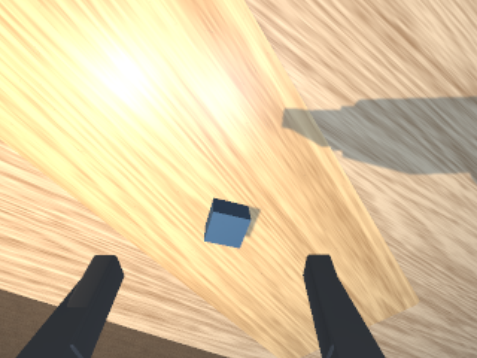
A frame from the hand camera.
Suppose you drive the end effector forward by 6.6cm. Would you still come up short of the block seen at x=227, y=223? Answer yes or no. yes
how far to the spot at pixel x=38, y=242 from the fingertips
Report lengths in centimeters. ~33.3cm
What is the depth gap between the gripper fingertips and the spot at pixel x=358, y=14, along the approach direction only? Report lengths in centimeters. ~22.0cm
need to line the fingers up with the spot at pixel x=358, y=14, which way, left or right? right
